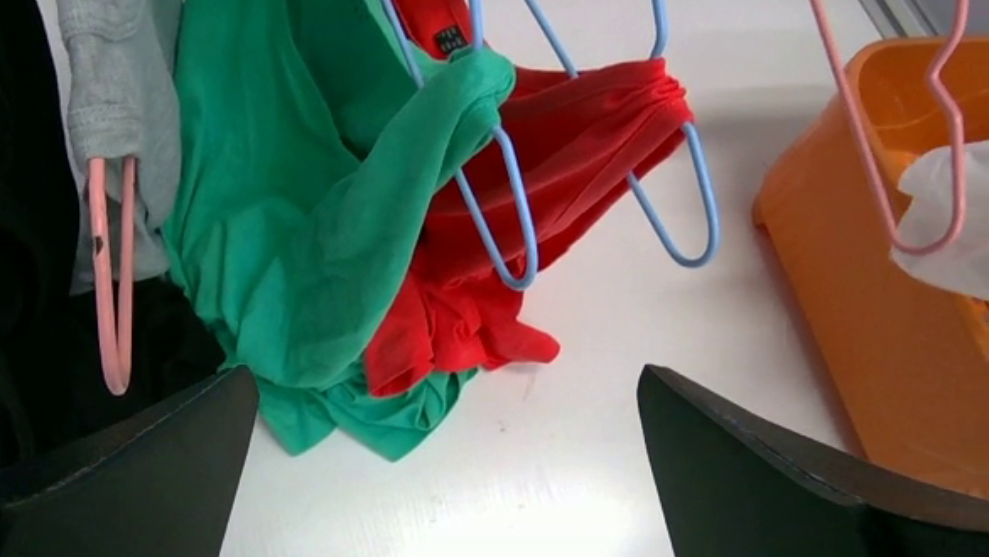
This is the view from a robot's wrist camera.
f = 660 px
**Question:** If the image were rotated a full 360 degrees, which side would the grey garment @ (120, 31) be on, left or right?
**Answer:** Left.

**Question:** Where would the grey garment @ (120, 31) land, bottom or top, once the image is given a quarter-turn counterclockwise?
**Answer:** Bottom.

